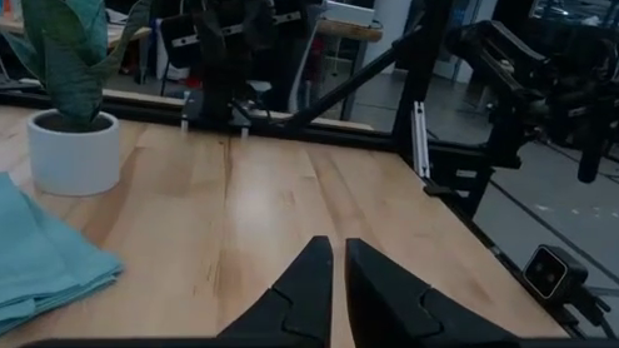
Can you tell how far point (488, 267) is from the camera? That's 0.482 m.
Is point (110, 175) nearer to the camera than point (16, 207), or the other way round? Point (16, 207) sits closer.
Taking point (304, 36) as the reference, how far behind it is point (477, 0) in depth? 4.334 m farther.
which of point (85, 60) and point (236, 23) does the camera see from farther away Point (236, 23).
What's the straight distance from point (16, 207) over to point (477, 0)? Roughly 5.457 m in a straight line.
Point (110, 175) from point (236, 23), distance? I get 0.253 m.
